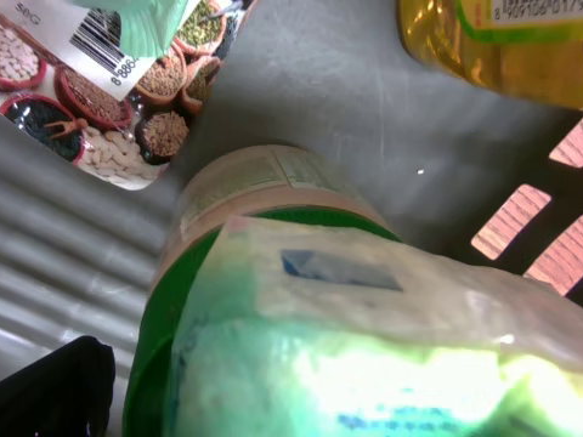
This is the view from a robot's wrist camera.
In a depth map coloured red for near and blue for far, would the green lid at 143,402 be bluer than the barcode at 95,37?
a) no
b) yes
a
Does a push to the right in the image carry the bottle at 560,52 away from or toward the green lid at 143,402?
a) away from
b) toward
a
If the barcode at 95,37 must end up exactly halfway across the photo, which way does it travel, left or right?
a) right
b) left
a
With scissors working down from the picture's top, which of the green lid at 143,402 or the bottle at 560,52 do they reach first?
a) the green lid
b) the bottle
b
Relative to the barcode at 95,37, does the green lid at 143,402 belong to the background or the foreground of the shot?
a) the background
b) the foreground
b
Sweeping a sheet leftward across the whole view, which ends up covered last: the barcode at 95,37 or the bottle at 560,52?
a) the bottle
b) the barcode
b
